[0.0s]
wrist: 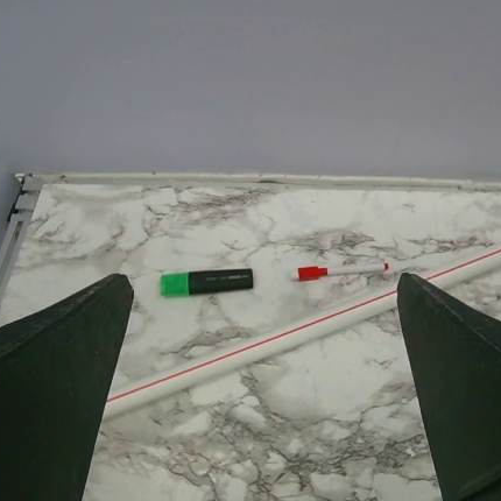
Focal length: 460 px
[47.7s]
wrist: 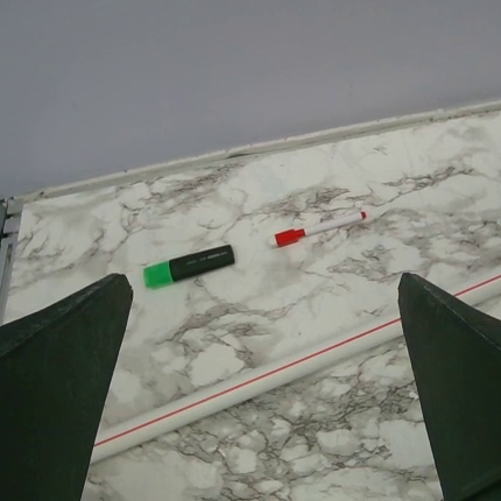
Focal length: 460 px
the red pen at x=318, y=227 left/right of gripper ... Right.
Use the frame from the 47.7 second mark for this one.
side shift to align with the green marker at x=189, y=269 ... Left: 0.101 metres.
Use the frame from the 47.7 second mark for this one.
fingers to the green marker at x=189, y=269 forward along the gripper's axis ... 0.214 metres.
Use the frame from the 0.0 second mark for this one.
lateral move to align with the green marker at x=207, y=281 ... Left: 0.080 metres.
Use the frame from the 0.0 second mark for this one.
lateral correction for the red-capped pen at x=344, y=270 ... Right.
